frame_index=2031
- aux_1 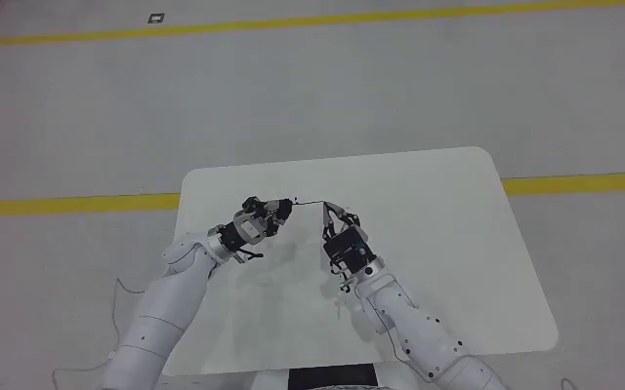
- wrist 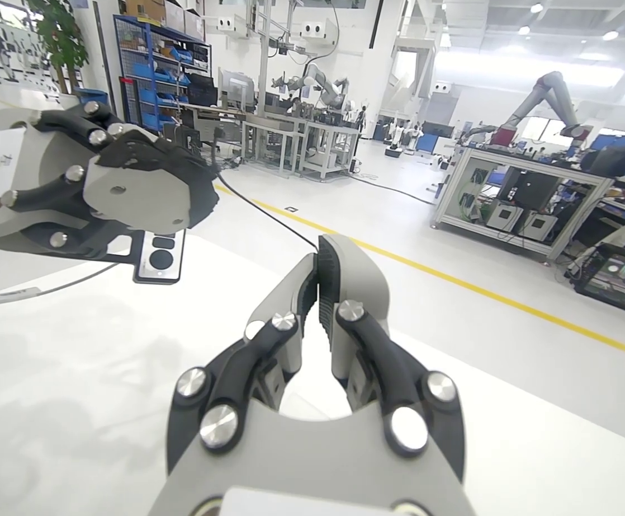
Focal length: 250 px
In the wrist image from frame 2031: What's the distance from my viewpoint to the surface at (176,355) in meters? 0.34
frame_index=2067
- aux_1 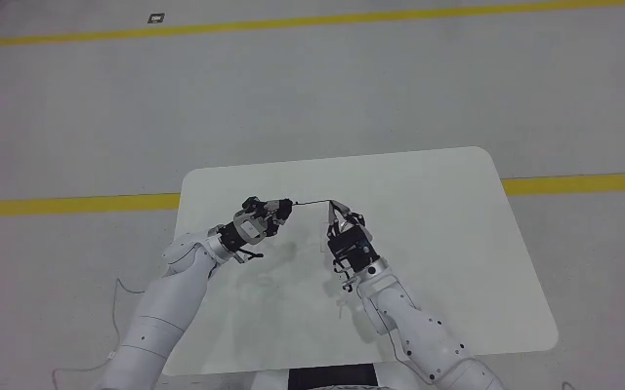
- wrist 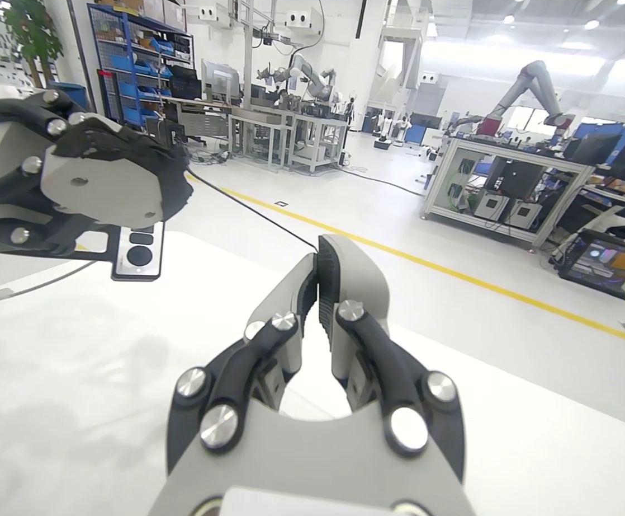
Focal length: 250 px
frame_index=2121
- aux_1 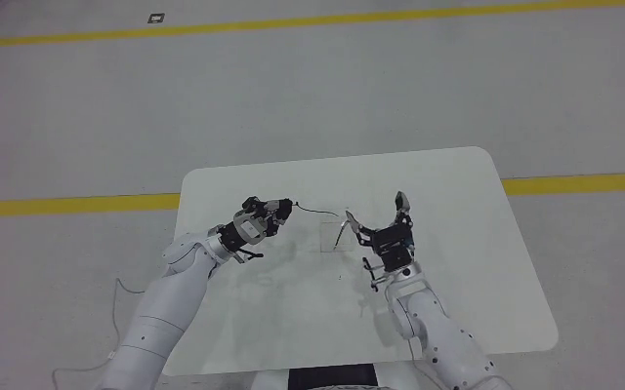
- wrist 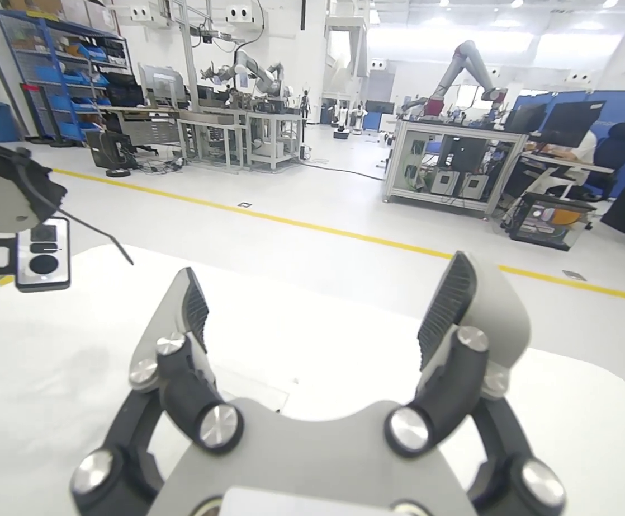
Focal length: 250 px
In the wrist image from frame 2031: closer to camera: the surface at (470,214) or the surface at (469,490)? surface at (469,490)
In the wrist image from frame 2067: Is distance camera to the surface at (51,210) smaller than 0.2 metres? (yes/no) Yes.
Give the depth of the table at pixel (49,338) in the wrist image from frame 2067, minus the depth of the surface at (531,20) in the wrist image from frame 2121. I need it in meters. -4.14
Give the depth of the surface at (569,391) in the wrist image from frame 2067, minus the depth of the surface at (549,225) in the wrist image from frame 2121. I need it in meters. -1.13
